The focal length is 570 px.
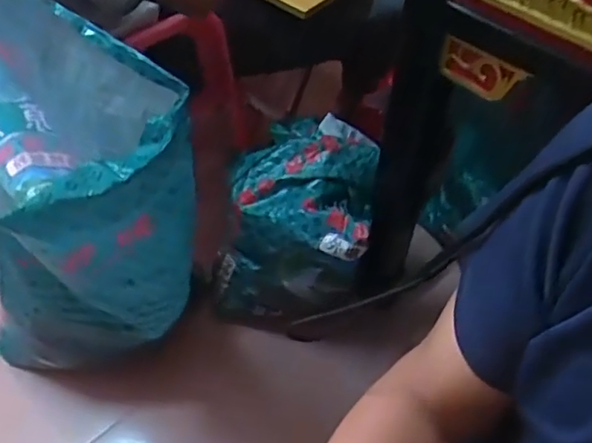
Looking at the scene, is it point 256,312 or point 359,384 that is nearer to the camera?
point 256,312

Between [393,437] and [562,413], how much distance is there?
0.144m

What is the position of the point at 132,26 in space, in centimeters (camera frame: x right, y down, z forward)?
(-25.2, -30.0, 87.4)

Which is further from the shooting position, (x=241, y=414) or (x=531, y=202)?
(x=241, y=414)

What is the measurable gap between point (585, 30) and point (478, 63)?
0.140m

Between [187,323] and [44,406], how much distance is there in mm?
398

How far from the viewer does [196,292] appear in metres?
1.135

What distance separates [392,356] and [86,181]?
2.787ft

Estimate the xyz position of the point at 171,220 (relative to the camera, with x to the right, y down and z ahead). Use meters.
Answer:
(-0.160, -0.001, 0.732)

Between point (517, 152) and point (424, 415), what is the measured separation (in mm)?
751

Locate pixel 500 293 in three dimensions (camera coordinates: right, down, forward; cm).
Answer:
(10.7, 3.8, 29.7)

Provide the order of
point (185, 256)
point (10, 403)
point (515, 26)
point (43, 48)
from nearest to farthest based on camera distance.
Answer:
point (515, 26), point (43, 48), point (185, 256), point (10, 403)

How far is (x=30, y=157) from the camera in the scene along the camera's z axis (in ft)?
3.114

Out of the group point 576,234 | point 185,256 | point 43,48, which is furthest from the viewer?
point 185,256

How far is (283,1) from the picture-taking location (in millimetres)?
1013

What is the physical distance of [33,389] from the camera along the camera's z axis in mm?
1236

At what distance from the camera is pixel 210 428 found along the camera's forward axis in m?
1.271

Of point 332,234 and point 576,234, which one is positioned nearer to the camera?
point 576,234

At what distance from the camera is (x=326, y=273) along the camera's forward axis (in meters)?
0.975

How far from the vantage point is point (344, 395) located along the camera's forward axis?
50.01 inches

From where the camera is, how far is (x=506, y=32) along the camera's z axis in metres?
0.622

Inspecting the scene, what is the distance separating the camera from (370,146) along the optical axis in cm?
104.4

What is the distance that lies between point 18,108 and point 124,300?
1.133 ft
